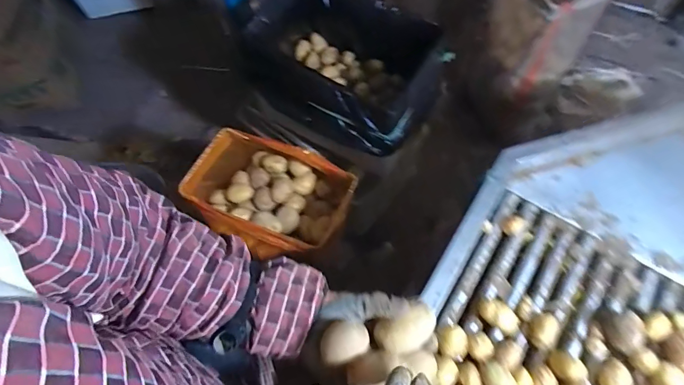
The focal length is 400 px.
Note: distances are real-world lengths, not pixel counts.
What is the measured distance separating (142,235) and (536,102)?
52.92 inches

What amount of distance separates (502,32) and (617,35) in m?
0.809

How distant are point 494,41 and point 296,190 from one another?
2.483 feet

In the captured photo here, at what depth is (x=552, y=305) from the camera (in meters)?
0.550

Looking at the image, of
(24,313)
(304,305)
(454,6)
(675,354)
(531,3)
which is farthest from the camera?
(454,6)

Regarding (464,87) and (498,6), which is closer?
(498,6)

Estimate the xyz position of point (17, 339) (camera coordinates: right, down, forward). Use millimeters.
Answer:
(-134, 61, 164)

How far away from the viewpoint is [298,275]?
414 mm

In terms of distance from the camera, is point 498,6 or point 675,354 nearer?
point 675,354

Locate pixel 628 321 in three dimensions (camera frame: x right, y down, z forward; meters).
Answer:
(0.372, 0.168, 0.517)

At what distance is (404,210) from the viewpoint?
134.2 centimetres

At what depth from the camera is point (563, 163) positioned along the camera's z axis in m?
0.630

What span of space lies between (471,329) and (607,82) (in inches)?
58.56

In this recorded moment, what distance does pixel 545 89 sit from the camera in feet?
4.148

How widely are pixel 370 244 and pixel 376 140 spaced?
61.8 cm

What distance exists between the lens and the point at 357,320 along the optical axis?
0.404m

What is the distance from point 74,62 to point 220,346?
1.525 metres

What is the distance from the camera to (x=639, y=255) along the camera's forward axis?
0.578 m

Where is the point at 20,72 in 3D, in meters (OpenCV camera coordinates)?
(-1.018, -0.379, 1.260)

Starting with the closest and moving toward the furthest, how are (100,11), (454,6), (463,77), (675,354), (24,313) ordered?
(24,313), (675,354), (463,77), (100,11), (454,6)

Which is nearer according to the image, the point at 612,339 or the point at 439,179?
the point at 612,339

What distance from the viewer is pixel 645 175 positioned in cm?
62.6

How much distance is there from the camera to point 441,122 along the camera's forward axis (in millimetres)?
1179
